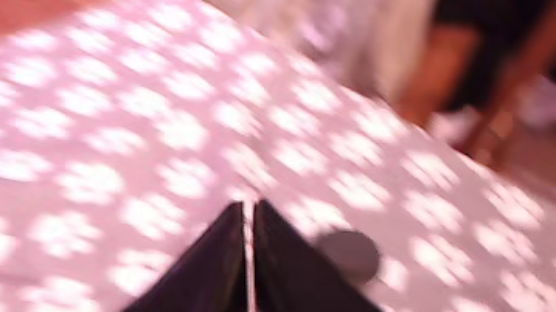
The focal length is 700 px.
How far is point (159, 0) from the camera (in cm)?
61.8
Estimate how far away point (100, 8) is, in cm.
59.0
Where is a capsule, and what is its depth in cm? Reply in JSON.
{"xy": [348, 255], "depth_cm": 32.3}
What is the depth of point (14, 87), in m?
0.473
